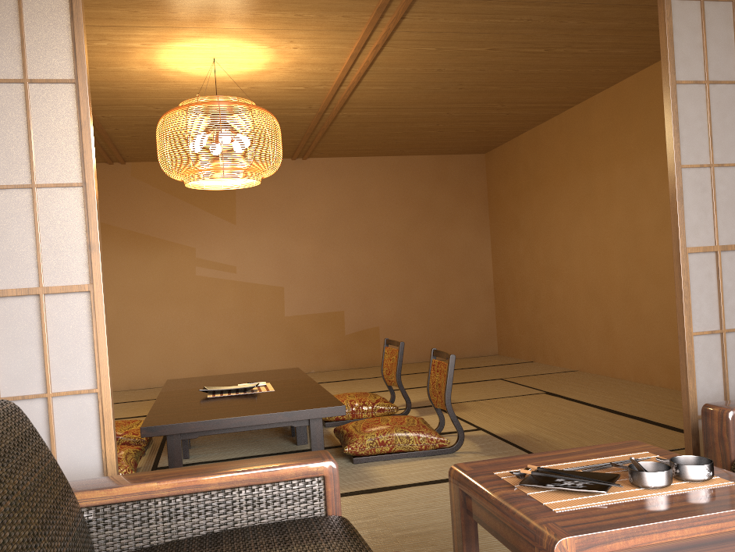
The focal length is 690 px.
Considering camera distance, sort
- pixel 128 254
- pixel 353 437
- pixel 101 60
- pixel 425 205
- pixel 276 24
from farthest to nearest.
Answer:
pixel 425 205 > pixel 128 254 > pixel 101 60 > pixel 276 24 > pixel 353 437

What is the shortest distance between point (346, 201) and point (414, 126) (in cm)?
164

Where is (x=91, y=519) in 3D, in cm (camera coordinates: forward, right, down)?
(157, -63, 56)

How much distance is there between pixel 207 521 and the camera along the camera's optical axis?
1626 mm

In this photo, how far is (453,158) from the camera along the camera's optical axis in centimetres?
852

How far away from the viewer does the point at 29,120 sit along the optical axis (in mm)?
1971

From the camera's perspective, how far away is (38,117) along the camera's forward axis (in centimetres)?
244

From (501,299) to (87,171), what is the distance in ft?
22.5

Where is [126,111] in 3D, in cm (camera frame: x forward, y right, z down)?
(567, -195, -133)

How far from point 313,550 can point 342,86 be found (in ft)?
14.6

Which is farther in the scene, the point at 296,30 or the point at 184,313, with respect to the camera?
the point at 184,313

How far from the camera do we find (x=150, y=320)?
303 inches

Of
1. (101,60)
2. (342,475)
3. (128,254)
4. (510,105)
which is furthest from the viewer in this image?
(128,254)

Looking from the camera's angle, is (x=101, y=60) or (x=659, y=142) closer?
(x=101, y=60)

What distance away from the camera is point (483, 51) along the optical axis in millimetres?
4759

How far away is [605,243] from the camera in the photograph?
6.09 meters

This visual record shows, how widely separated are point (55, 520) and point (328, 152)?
6827mm

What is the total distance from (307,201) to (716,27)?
505 cm

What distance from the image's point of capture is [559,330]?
7005 millimetres

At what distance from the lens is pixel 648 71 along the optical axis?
17.7 feet

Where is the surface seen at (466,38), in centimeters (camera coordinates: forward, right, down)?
(450, 64, -153)

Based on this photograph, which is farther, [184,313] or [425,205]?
[425,205]

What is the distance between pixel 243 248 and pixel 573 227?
11.9 ft
